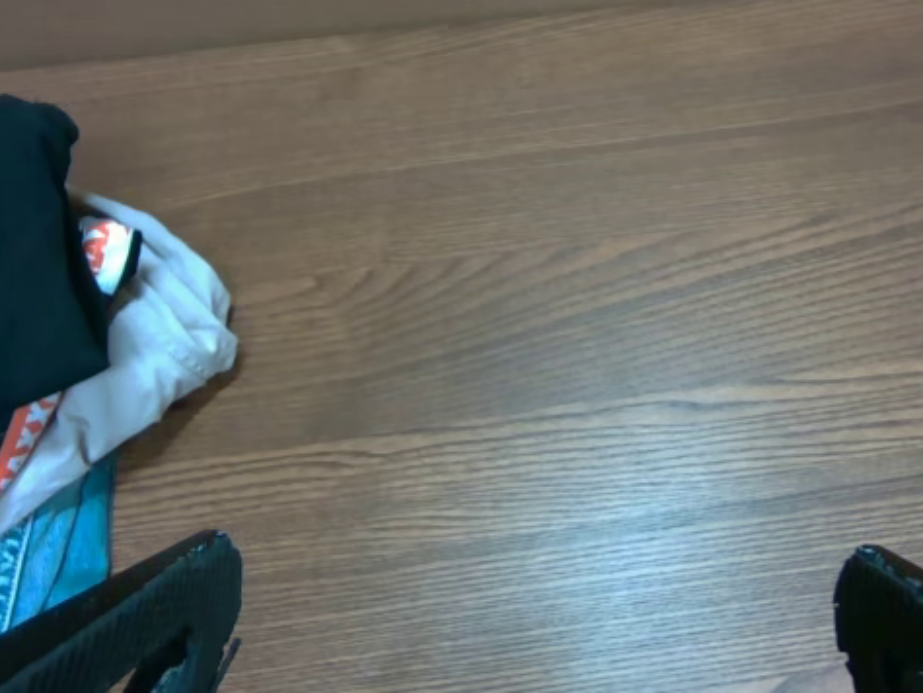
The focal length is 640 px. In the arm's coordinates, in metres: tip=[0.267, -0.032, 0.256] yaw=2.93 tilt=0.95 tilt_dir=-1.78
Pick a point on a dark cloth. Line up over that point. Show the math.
Dark cloth: pixel (10, 306)
Going straight down, the gripper lands at: (536, 649)
Gap right in the picture ≈ -0.224 m
Gap up in the picture ≈ 0.121 m
Picture right, in the arm's axes = (cos(yaw), sin(yaw)) = (cos(2.93), sin(2.93)) = (-0.978, 0.210)
Picture up, in the arm's axes = (-sin(yaw), cos(yaw)) = (-0.210, -0.978)
Move = gap right × picture right + gap up × picture up = -0.224 × (-0.978, 0.210) + 0.121 × (-0.210, -0.978) = (0.194, -0.165) m
Target = tip + move = (0.267, -0.032) + (0.194, -0.165) = (0.461, -0.197) m
Distance to move = √(0.194² + (-0.165)²) = 0.255 m
Lined up already (within 0.02 m)? 0.255 ≥ 0.02, so no
